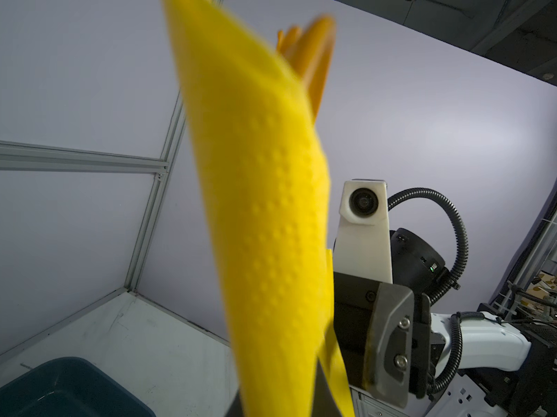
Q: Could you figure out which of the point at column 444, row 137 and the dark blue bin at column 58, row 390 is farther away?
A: the point at column 444, row 137
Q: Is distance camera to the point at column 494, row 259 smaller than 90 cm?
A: yes
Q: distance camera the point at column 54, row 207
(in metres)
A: 0.477 m
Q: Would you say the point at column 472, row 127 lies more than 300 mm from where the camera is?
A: yes
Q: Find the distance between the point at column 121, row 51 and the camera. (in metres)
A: 0.486 m
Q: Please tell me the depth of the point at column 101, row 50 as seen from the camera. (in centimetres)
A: 44.9 cm
